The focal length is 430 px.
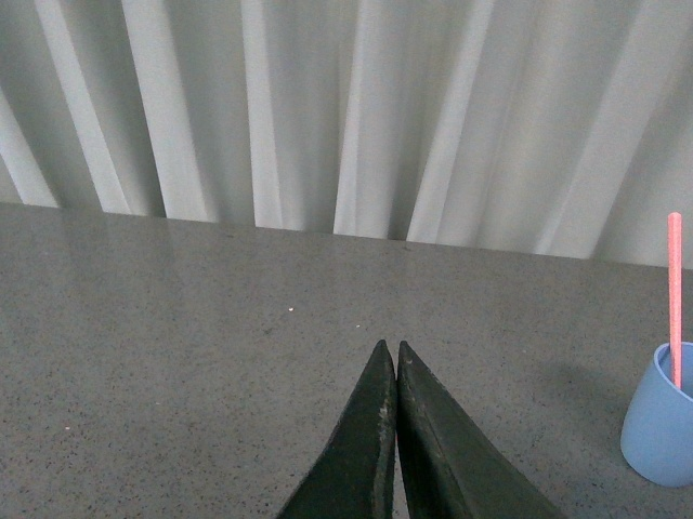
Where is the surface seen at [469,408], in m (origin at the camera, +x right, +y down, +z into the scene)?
(0.118, 0.136, 0.412)

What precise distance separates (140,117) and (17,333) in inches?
14.03

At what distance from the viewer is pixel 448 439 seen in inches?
2.68

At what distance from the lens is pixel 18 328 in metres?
0.484

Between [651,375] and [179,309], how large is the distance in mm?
480

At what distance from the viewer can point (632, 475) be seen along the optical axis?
0.358m

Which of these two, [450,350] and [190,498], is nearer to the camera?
[190,498]

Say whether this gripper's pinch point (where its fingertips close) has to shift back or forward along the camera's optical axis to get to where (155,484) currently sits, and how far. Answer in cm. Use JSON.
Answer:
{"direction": "forward", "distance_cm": 23.4}

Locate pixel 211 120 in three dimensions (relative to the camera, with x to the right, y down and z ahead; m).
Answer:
(-0.196, -0.212, 0.626)

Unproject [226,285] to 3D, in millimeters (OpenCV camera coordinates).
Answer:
(-156, 26, 567)

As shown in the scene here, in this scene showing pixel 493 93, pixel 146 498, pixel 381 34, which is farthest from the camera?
pixel 493 93

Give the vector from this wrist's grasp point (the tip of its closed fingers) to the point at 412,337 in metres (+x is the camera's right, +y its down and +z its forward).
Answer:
(0.066, 0.061, 0.392)

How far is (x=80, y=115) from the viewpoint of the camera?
622mm

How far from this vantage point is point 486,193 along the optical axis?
632 mm

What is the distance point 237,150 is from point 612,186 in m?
0.536

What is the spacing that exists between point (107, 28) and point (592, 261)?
76.9cm

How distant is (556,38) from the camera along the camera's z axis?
50.4 cm

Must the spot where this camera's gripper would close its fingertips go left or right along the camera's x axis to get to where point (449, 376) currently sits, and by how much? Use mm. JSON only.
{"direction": "right", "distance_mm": 98}

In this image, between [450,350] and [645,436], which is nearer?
[645,436]

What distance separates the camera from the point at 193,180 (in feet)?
2.172

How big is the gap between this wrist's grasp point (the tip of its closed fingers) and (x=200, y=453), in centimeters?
32.0

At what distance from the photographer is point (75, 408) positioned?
394 millimetres

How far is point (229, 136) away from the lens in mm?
643

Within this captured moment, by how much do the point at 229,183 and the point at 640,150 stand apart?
59.1cm

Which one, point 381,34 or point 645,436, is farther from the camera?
point 381,34

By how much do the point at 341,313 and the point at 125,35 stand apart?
0.481 m

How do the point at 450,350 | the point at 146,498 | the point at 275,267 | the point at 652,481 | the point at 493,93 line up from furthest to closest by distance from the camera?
the point at 275,267 → the point at 493,93 → the point at 450,350 → the point at 652,481 → the point at 146,498
